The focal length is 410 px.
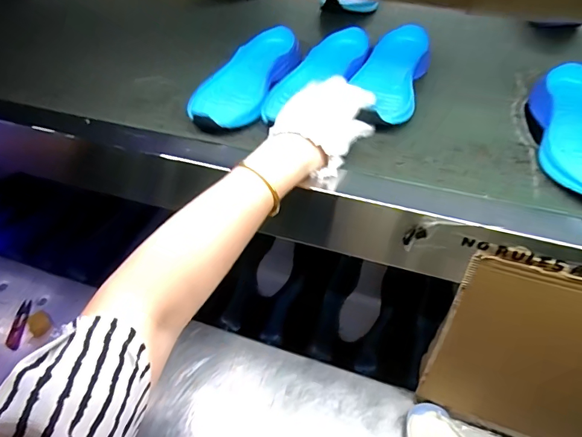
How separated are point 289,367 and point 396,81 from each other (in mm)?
510

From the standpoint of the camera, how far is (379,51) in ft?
1.87

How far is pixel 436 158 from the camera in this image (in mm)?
461

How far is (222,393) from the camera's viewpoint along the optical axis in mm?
710

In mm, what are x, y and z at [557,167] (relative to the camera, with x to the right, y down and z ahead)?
(276, -53, 427)

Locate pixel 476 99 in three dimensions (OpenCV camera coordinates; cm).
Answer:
(24.3, -15.6, 53.8)

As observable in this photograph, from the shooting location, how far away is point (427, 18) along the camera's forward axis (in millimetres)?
700

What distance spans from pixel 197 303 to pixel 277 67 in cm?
36.7

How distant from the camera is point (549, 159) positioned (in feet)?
1.44

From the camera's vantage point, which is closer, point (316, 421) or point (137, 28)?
point (316, 421)

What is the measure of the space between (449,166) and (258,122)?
0.762 ft

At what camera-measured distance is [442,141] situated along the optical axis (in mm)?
480

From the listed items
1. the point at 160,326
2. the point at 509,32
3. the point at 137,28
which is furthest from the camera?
the point at 137,28

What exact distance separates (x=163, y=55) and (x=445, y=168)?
37.85 inches

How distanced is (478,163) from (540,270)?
12.9 cm

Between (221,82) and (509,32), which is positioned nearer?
(221,82)

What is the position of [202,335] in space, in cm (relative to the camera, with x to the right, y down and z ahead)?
(-16.9, 22.3, 78.3)

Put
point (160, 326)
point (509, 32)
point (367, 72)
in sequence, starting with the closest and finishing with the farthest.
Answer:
point (160, 326) → point (367, 72) → point (509, 32)

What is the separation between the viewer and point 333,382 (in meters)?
0.72

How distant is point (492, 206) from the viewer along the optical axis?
410 millimetres

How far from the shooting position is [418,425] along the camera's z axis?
0.65 meters

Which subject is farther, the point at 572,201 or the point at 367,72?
the point at 367,72

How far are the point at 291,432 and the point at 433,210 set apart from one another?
46.0cm
